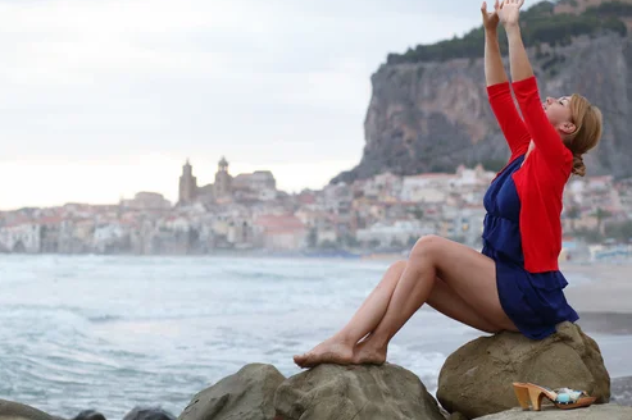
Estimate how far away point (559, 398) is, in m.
3.166
